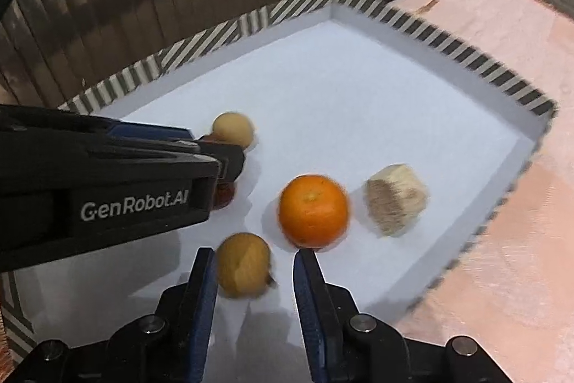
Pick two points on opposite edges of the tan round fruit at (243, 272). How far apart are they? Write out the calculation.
Real size ≈ 2.8 cm
Opposite edges: (242, 233), (245, 296)
Apparent size = √((245 − 242)² + (296 − 233)²) = 63 px
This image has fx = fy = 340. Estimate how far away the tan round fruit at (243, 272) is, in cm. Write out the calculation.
Depth = focal length × real size ÷ apparent size = 340 × 2.8 ÷ 63 = 15.1 cm
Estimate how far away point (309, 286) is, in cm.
9.5
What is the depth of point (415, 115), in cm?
20.8
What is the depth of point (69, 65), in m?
0.306
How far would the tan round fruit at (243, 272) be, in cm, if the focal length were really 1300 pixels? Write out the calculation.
Depth = focal length × real size ÷ apparent size = 1300 × 2.8 ÷ 63 = 57.8 cm
